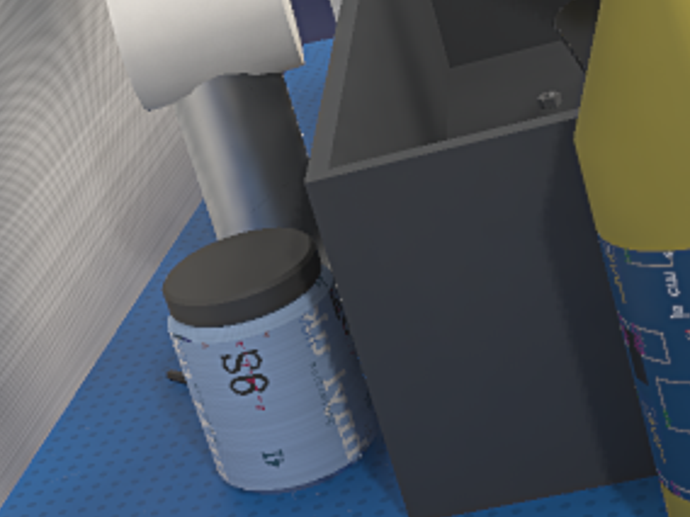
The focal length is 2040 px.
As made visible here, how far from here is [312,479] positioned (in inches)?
37.71

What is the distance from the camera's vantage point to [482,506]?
905mm

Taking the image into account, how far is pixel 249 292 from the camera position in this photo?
0.923 metres

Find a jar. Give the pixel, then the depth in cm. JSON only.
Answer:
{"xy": [270, 360], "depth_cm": 93.2}

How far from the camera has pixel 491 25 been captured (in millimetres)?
1428

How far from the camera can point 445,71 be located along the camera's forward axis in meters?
1.410

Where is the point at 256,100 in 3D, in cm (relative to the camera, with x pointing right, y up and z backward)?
(-4.6, 8.2, -106.2)

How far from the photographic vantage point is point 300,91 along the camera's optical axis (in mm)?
1501

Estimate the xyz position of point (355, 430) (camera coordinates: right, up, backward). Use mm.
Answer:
(5, -81, -965)

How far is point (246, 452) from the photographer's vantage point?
0.956 metres

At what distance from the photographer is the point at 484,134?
0.837 m
